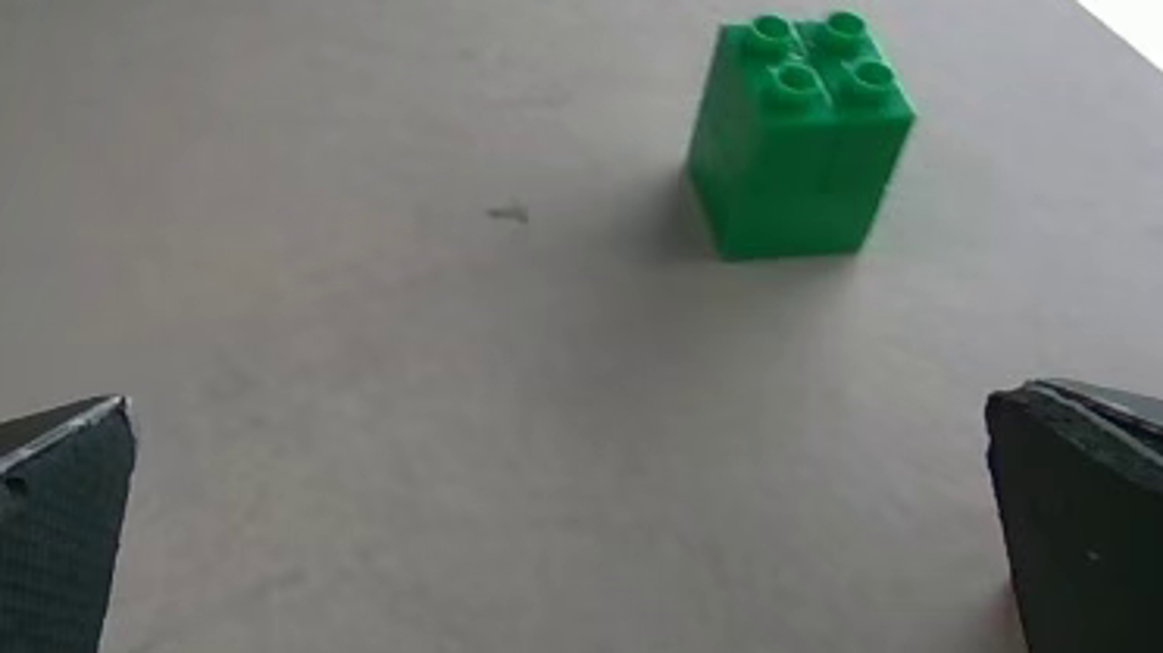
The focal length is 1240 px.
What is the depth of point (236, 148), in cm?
26.1
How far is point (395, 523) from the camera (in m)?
0.202
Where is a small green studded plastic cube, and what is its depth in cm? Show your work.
Location: (801, 129)
Opposite edges: (796, 21), (806, 256)
Apparent span = √((806 - 796)² + (256 - 21)²) = 235 px
True span ≈ 4.6 cm
Depth = focal length · true span / apparent span = 1240 · 4.6 / 235 = 24.3 cm
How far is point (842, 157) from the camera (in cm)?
22.8
